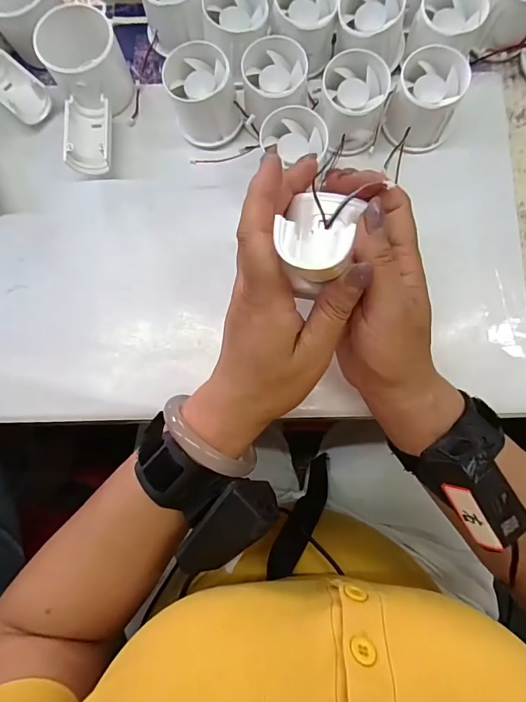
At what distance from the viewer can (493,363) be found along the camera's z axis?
0.316m

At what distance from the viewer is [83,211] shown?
0.338 m

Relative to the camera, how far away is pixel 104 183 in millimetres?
343

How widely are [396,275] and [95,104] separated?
285 millimetres

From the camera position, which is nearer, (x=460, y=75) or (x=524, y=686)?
(x=524, y=686)

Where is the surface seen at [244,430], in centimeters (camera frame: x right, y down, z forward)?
(-1.1, 4.7, 23.9)

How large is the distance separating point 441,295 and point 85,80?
12.91 inches

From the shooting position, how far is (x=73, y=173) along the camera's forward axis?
34.3 cm

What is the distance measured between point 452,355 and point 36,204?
1.212 ft

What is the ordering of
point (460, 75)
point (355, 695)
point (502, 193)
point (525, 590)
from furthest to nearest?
point (502, 193), point (460, 75), point (525, 590), point (355, 695)

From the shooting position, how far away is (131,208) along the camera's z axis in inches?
13.26

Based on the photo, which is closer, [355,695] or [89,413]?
[355,695]

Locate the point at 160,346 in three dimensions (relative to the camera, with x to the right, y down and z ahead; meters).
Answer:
(-0.082, -0.004, 0.323)

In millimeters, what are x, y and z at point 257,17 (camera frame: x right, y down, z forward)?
(-5, -268, 319)

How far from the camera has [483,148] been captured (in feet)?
1.095

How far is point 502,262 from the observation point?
32.1 centimetres

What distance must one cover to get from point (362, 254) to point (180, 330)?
0.548 feet

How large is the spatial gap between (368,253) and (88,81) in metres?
0.267

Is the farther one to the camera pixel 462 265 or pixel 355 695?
pixel 462 265

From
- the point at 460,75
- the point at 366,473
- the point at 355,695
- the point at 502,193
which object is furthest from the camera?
the point at 366,473

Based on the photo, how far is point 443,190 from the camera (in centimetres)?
33.4

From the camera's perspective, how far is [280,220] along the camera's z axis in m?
0.175

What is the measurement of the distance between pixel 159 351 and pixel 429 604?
9.61 inches
